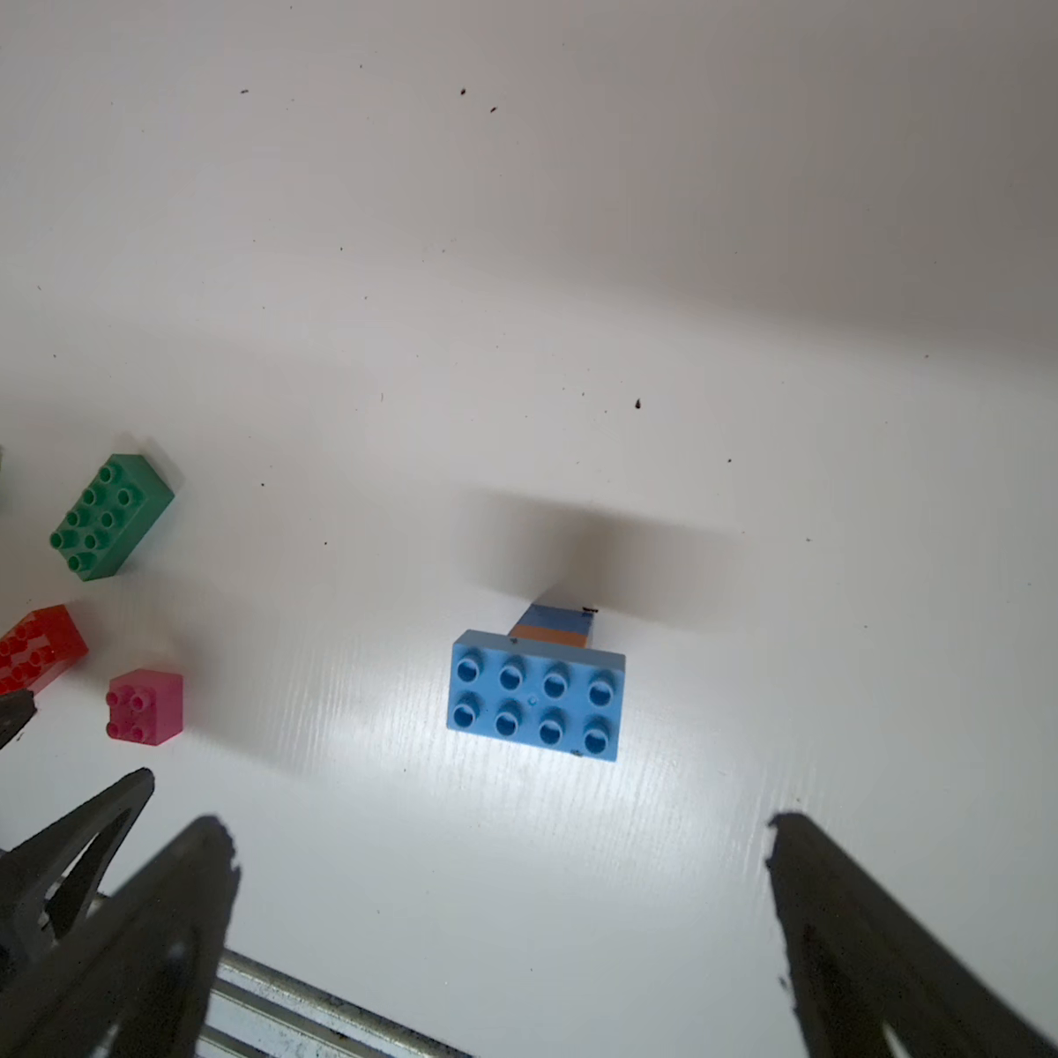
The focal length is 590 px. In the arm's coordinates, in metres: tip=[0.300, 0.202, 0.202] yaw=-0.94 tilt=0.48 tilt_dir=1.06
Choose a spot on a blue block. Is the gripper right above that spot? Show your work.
Blue block: at (533, 692)
Spot straight below the gripper: (558, 663)
Gap right in the image ≈ -0.008 m
Gap up in the image ≈ -0.010 m
Image right, in the arm's axes = (cos(yaw), sin(yaw)) = (cos(-0.94), sin(-0.94)) = (0.590, -0.808)
Image up, in the arm's axes = (-sin(yaw), cos(yaw)) = (0.808, 0.590)
Move = gap right × image right + gap up × image up = -0.008 × (0.590, -0.808) + (-0.010) × (0.808, 0.590) = (-0.013, 0.001) m
New position = tip + move = (0.300, 0.202) + (-0.013, 0.001) = (0.287, 0.203) m
Length of the move = √((-0.013)² + 0.001²) = 0.013 m
Lined up (within 0.02 m)? 0.013 < 0.02, so yes
